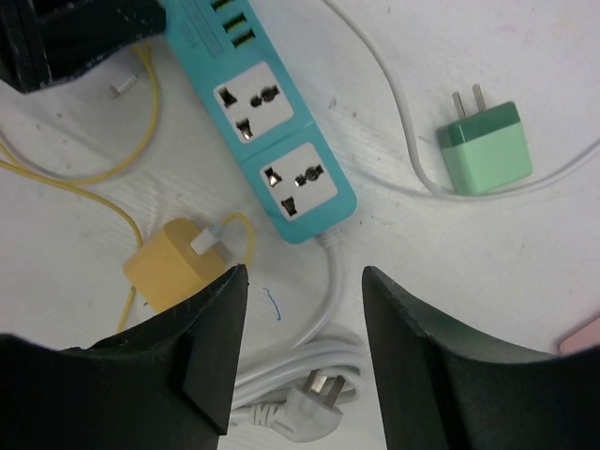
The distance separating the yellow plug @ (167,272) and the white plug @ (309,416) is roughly 0.118 meters.
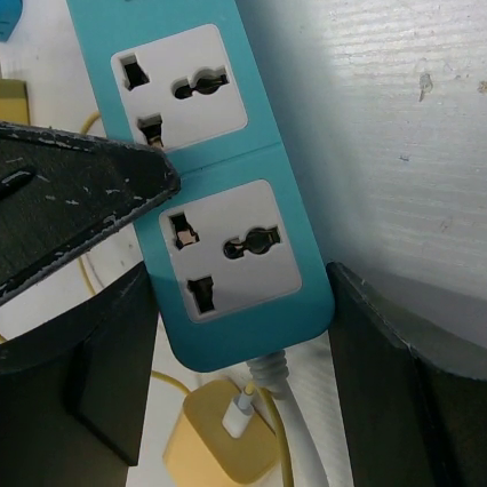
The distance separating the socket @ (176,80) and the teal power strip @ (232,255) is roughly 0.053 meters.
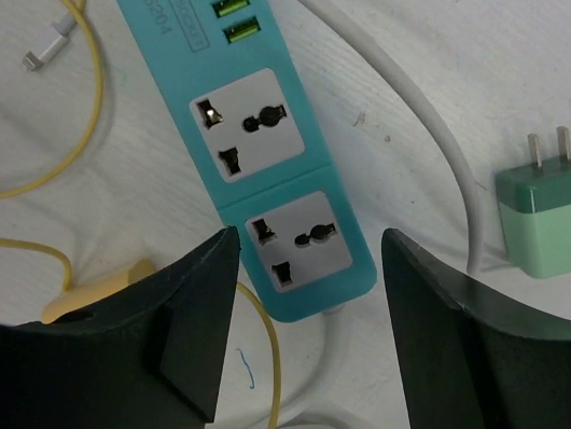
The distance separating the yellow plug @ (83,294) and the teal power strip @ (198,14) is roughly 0.126 meters.
